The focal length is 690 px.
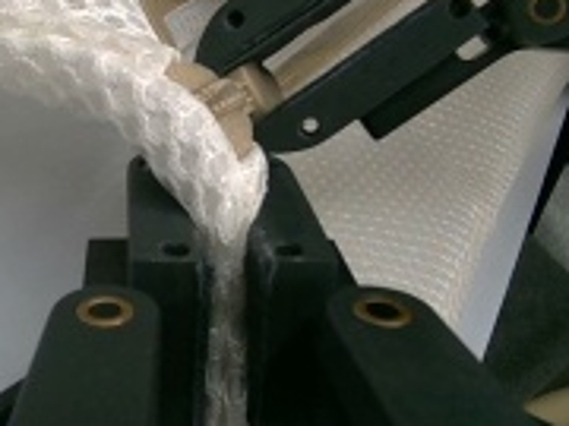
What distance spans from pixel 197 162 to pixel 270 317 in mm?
19

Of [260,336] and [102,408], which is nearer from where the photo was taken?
[102,408]

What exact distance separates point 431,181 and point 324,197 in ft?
0.123

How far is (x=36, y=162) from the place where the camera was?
12.9cm

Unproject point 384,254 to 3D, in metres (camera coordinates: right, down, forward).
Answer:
(0.021, 0.009, 0.161)

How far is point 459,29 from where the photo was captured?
11.1cm

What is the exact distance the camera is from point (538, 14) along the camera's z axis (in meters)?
0.111

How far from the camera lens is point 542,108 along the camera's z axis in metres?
0.230

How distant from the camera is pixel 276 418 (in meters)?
0.075

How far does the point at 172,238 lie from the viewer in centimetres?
7.6

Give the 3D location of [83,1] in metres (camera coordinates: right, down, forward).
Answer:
(-0.027, -0.028, 0.087)

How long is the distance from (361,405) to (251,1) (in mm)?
61

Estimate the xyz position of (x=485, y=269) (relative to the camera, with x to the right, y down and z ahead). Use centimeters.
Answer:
(5.4, 1.5, 20.9)

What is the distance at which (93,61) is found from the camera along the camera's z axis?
7.5cm

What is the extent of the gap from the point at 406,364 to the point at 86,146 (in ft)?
0.301

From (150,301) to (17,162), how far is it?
0.074 m

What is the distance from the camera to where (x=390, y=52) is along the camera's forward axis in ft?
0.363

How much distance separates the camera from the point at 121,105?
0.255 feet

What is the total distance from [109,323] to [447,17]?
0.243ft
